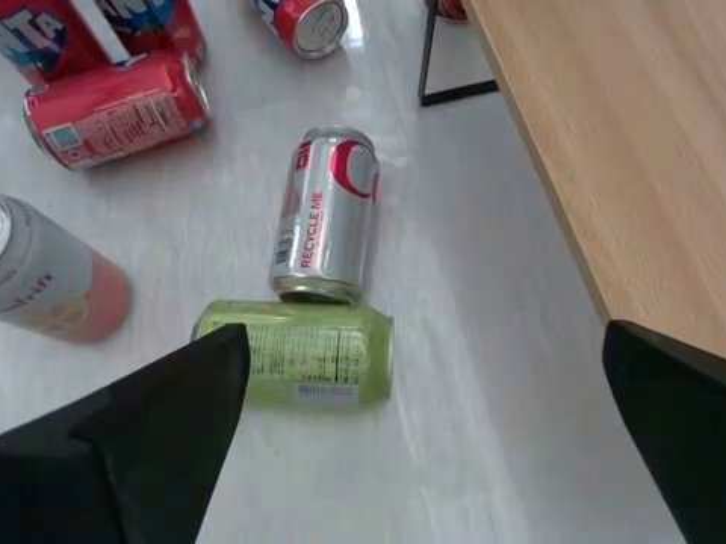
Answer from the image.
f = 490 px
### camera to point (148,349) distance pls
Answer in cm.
35.8 centimetres.

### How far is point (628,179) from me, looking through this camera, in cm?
22.6 centimetres.

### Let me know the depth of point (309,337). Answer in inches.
11.5 inches.

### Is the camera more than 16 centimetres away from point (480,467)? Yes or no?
Yes.

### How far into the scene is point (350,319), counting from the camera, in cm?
29.7 centimetres.

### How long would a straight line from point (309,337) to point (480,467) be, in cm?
14.6 centimetres.

